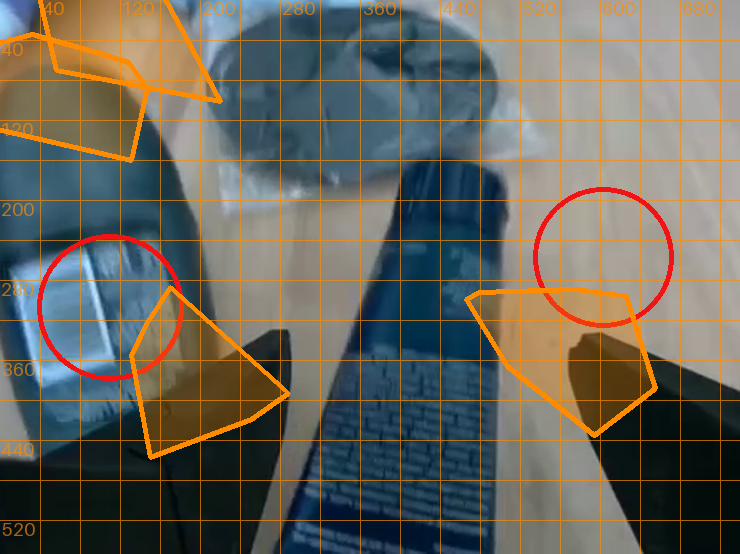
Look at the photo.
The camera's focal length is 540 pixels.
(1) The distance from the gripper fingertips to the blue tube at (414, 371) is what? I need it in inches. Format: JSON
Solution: {"value_in": 0.2}
